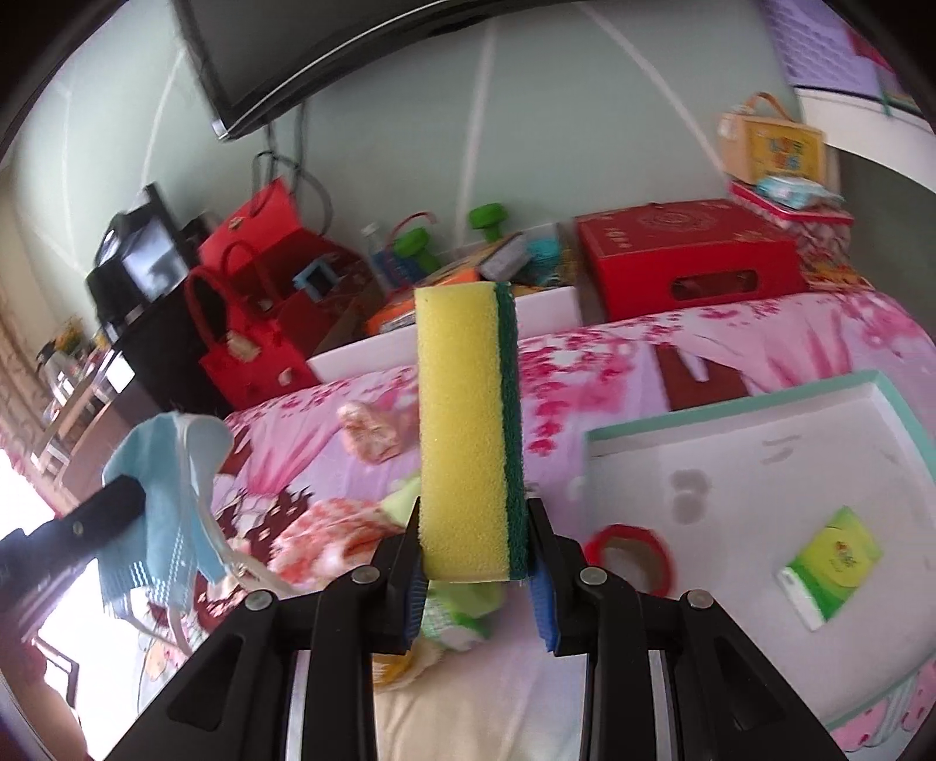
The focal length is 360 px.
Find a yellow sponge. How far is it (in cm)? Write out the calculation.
Pixel: (460, 434)
Edges: (420, 433), (521, 431)
Span in the image = √((521 - 420)² + (433 - 431)²) = 101 px
Actual span ≈ 2.8 cm
Distance = focal length × actual span / span in the image = 360 × 2.8 / 101 = 10.0 cm
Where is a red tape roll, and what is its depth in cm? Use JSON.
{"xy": [632, 554], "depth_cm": 19.1}
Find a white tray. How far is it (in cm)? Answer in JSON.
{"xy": [761, 445], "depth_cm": 20.5}
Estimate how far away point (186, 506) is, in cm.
10.2
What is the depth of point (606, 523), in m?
0.22
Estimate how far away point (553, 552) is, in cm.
8.7
